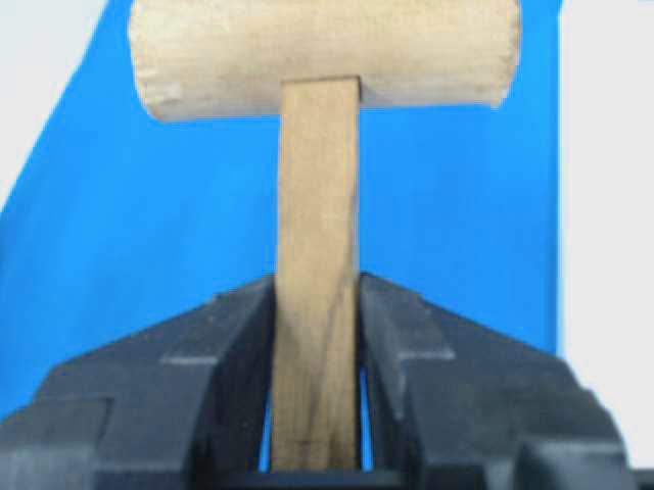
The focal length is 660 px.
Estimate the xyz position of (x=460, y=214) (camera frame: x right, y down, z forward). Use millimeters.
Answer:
(68, -20, 329)

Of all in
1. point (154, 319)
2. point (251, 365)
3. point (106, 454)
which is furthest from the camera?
point (154, 319)

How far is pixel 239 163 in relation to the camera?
1.183ft

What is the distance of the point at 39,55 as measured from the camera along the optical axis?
1.403 ft

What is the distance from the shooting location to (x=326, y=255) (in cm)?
14.0

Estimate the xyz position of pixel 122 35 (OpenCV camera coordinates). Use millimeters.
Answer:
(-128, -140, 425)

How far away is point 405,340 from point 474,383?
0.016 meters

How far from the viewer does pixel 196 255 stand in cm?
33.3

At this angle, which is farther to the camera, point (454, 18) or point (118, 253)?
point (118, 253)

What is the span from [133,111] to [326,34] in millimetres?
268

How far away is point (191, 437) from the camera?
6.7 centimetres

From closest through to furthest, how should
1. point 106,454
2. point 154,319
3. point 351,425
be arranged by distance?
1. point 106,454
2. point 351,425
3. point 154,319

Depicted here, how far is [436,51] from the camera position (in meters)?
0.149

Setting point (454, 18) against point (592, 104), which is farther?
point (592, 104)

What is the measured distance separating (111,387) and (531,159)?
0.992 feet

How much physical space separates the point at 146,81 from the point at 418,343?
0.099 meters

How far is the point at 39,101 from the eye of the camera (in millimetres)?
405

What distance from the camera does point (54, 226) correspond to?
0.353 meters

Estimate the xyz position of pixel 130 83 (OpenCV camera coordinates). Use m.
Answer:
(-0.116, -0.103, 0.401)

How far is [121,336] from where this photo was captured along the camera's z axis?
0.316 meters

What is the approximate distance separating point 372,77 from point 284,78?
0.020 metres

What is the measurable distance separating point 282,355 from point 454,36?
3.13 inches

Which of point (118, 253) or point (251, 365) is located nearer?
point (251, 365)
